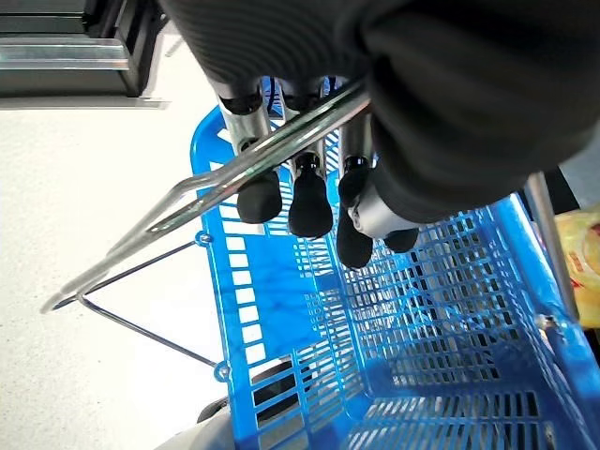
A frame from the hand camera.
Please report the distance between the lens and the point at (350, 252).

It's about 0.130m away.

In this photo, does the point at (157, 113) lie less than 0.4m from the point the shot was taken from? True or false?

false

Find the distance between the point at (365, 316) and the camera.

Close to 0.415m.

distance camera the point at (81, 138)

0.625m or so.

